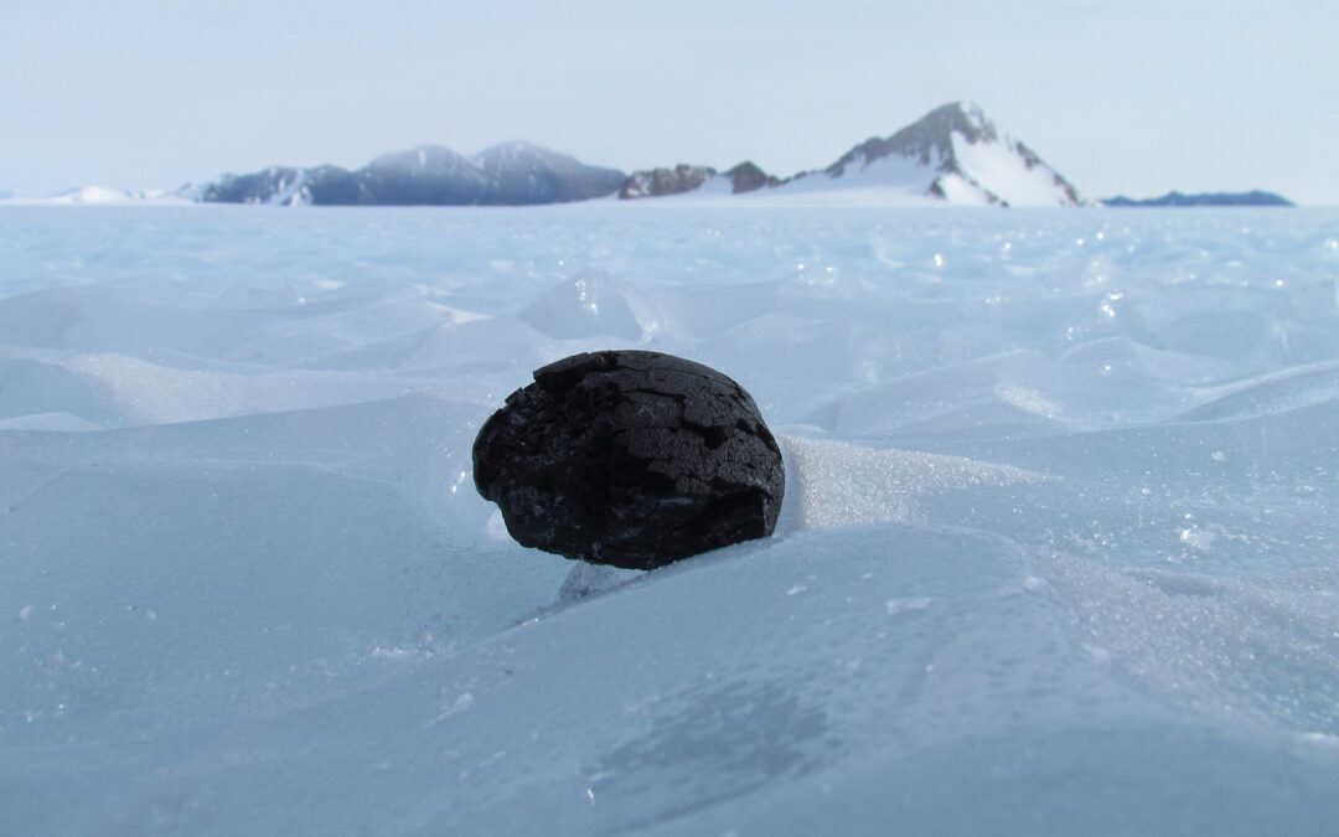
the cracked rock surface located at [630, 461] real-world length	9 centimetres
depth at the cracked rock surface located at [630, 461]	30 centimetres
